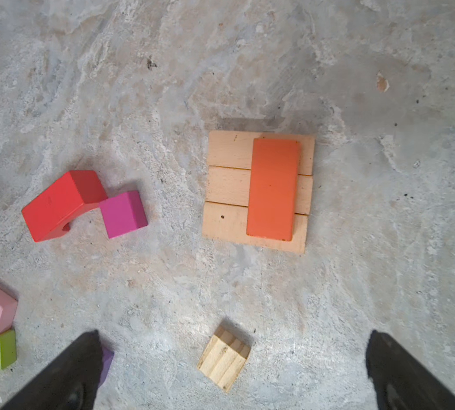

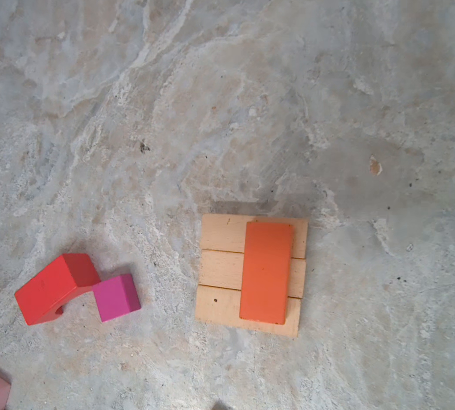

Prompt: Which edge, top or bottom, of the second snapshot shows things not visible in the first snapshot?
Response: Top

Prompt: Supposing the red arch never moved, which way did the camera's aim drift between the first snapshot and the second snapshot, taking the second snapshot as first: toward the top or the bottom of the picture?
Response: The bottom

